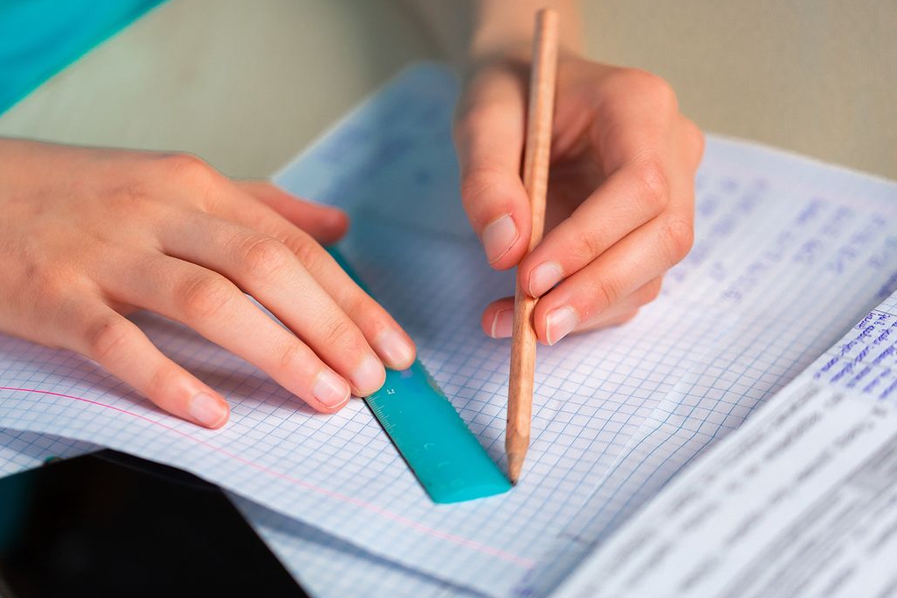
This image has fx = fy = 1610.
[request] Guess how far the teal plastic ruler at x=430, y=433 is from the lens. In metres, please. Roughly is fine. Leave out the unit.
[reply] 0.48
[request] How far off is the wooden pencil at x=539, y=215 from whoever took this picture? In metres, please. Roughly is fine. Leave out the unit.
[reply] 0.52
[request] Measure the straight-line distance from the teal plastic ruler at x=430, y=433 to the wooden pencil at x=539, y=215. In metres, please. Roughly is fine. Leave out the unit.
[reply] 0.09
